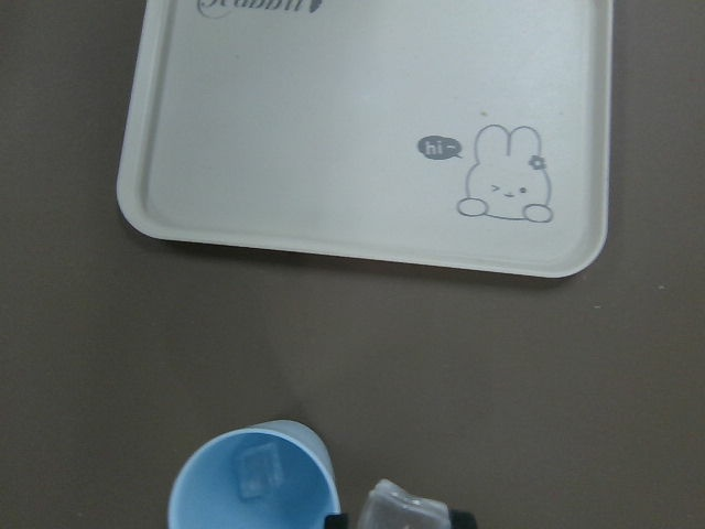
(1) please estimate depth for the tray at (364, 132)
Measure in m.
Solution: 0.337
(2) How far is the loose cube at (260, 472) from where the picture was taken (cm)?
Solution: 30.3
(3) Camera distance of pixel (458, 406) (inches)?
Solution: 12.3
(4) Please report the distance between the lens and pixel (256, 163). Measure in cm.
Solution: 33.7
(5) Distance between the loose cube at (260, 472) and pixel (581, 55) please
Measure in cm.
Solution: 33.6
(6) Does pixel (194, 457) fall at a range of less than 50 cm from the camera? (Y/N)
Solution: Y
